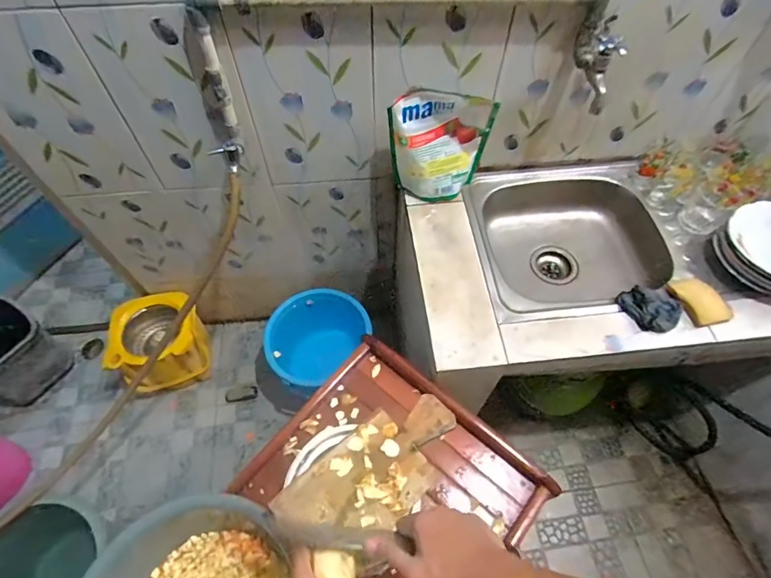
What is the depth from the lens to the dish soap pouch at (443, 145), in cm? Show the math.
Edges: (435, 89), (435, 202)
Physical span across the line of sight ≈ 23.0 cm
Apparent span = 202 − 89 = 113 px
Focal length ≈ 430 px
Distance = focal length × physical span ÷ apparent span = 430 × 23.0 ÷ 113 = 87.5 cm
